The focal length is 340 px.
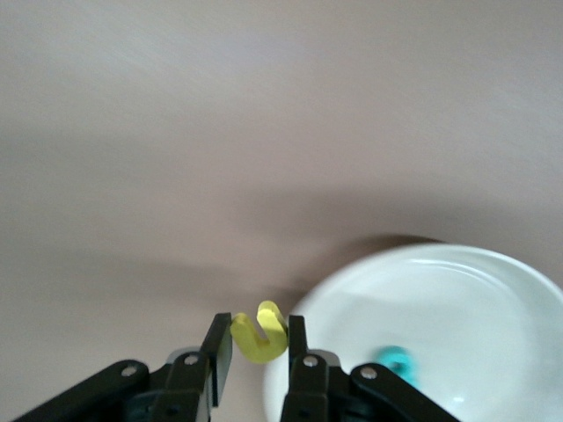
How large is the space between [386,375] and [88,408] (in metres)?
0.089

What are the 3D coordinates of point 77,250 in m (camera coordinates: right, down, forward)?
(-0.136, 0.025, 0.222)

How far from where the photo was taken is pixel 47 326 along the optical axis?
0.236 m

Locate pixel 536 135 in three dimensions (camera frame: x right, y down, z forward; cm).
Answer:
(14.9, -4.5, 19.8)

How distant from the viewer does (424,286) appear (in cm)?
21.5

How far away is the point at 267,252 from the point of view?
0.219m

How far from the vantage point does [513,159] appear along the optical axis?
0.202 metres

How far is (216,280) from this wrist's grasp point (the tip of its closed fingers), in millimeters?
71

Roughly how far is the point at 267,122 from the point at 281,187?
4.0 centimetres

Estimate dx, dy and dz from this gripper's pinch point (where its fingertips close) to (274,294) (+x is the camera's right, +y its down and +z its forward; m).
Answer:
(0.005, -0.006, 0.061)

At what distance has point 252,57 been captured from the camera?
0.634 ft

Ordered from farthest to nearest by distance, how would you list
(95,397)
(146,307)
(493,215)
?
(146,307) → (493,215) → (95,397)

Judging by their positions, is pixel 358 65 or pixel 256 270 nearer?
pixel 358 65

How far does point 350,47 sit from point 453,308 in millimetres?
173

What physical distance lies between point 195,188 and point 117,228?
59 mm

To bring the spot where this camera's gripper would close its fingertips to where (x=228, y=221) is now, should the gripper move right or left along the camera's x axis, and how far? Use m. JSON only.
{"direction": "left", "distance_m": 0.024}

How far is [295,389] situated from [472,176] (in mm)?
170

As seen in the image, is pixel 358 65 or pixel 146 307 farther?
pixel 146 307

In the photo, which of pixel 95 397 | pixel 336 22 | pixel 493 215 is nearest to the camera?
pixel 95 397

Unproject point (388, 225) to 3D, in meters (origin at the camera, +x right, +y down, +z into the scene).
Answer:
(0.065, 0.008, 0.212)

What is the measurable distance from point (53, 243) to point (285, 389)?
0.596 ft

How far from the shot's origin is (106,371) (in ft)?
0.364

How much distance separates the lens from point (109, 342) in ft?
0.778

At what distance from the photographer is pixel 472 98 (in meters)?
0.195

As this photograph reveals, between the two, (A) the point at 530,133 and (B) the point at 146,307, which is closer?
(A) the point at 530,133

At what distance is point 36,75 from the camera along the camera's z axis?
19.8 cm

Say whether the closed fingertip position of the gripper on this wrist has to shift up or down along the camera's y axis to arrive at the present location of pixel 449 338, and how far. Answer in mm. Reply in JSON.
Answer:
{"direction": "down", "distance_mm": 24}
